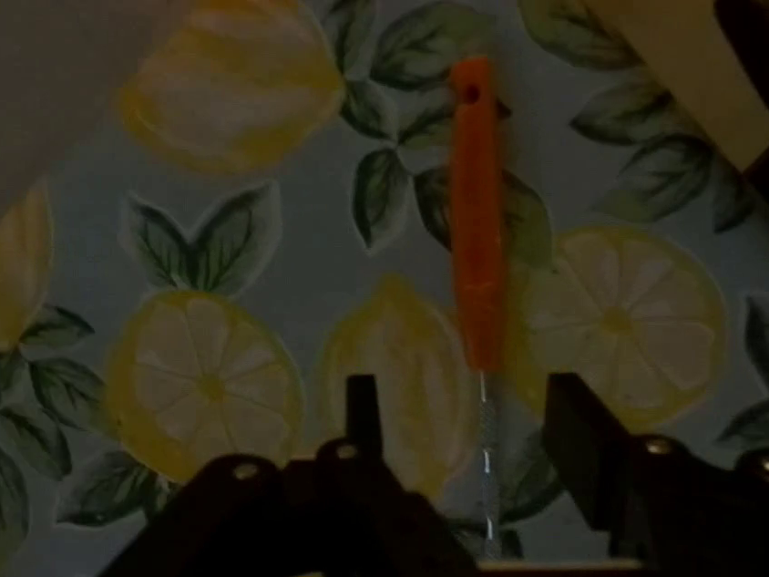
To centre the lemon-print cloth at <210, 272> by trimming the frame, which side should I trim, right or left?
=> Right.
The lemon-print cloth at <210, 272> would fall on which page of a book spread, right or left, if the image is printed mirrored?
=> Right.
